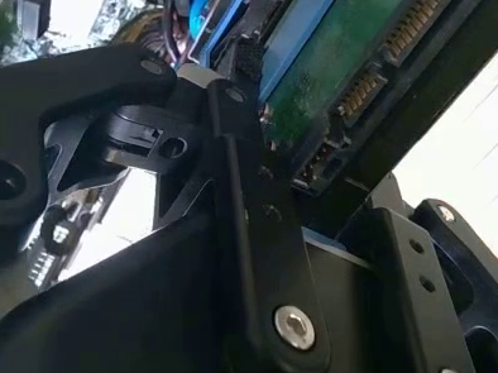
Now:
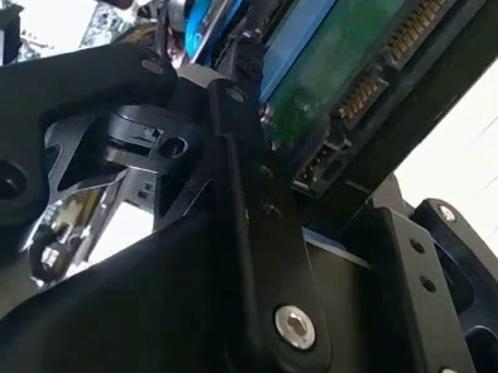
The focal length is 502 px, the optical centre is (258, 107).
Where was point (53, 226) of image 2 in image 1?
[63, 205]
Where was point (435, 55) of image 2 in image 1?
moved
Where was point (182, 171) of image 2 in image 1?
on the gripper
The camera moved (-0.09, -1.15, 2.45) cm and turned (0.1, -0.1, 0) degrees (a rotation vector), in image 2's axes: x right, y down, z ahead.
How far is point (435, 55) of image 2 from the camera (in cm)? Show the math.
In image 1: it moved, so can't triangulate
Estimated depth ≈ 9.3 cm
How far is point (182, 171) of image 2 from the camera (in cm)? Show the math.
In image 1: it moves with the camera, so can't triangulate
Estimated depth ≈ 11.0 cm
